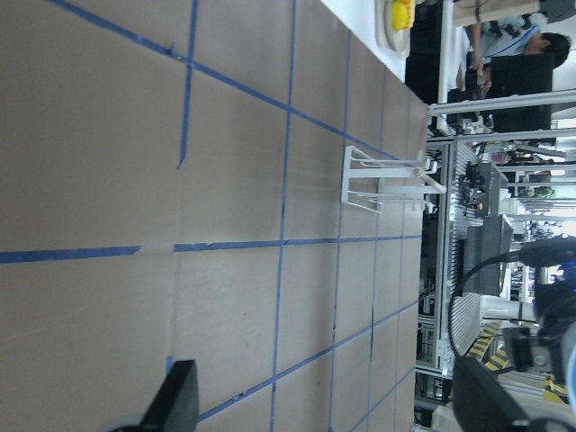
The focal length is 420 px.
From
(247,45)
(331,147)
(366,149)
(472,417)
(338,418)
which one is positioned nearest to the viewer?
(472,417)

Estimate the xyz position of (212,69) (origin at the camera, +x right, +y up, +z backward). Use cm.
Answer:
(-10.8, 20.5, -57.9)

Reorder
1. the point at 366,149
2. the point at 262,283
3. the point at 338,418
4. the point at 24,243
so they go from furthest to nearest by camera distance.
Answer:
the point at 366,149 → the point at 338,418 → the point at 262,283 → the point at 24,243

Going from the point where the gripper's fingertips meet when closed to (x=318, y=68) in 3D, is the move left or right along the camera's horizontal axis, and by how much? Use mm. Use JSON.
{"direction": "right", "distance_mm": 42}

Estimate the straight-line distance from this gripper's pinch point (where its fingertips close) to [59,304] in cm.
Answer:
34.5

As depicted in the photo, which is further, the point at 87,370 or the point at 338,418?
the point at 338,418

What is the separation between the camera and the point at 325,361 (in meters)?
0.90

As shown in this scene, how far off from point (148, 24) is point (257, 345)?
0.49 metres

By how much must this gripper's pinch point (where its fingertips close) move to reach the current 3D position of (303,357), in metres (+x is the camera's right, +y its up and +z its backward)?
(0.014, -0.219, -0.663)

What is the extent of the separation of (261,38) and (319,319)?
553mm

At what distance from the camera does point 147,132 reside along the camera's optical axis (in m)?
0.49

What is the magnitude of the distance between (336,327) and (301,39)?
1.996 ft

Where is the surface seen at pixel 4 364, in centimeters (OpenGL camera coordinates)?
(-25.3, -13.0, -36.8)

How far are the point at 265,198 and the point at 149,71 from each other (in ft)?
0.91

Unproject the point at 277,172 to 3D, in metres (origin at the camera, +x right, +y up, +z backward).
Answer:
(-0.022, 0.079, -0.722)

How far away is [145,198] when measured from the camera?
491mm

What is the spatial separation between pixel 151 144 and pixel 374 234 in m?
0.76

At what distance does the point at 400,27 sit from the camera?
1337 mm

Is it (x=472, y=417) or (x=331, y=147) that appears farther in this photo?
(x=331, y=147)

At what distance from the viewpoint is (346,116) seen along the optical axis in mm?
956

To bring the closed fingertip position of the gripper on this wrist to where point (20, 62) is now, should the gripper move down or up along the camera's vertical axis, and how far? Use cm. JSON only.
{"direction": "up", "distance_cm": 19.6}

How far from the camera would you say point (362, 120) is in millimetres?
1029

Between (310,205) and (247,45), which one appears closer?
(247,45)

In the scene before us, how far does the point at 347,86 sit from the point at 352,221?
313mm

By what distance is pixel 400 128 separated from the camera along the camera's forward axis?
1286 millimetres

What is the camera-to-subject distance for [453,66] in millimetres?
2276

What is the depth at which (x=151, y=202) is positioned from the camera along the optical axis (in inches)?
19.62
